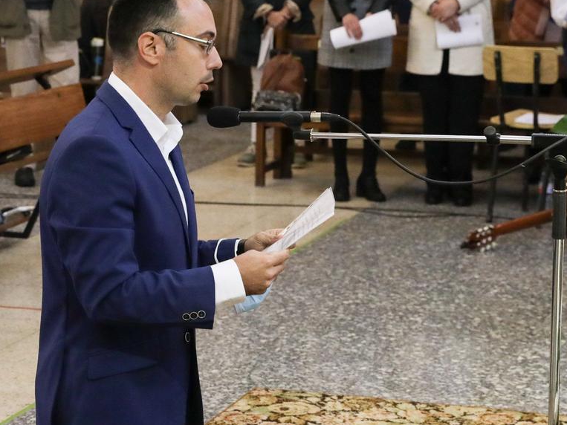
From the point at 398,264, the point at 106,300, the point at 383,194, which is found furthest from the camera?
the point at 383,194

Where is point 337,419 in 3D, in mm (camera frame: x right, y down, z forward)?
(151, 591, 4556)

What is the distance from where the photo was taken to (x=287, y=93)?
27.2ft

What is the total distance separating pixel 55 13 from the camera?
8.56 meters

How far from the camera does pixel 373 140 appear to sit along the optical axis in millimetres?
3295

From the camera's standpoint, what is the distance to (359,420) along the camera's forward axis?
14.9 ft

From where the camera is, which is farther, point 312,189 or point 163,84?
point 312,189

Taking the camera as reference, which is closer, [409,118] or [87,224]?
[87,224]

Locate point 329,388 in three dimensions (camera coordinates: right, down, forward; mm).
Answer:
(140, 539, 4896)

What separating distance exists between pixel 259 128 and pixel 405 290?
2604 millimetres

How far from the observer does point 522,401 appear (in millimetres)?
4780

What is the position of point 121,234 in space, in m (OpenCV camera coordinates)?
(-0.31, 0.04, 2.98)

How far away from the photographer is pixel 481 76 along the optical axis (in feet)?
26.5

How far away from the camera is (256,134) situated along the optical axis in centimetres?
849

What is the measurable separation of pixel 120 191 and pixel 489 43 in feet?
17.8

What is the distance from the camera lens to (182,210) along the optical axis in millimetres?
3181

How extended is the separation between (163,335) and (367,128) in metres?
5.20

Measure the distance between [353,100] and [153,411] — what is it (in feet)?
19.2

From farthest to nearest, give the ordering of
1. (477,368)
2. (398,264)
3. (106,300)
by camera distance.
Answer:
(398,264) → (477,368) → (106,300)

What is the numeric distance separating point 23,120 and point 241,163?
3.18m

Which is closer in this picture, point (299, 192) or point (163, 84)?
point (163, 84)

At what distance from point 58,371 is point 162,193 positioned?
0.40 m

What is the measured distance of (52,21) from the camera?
8.56 metres
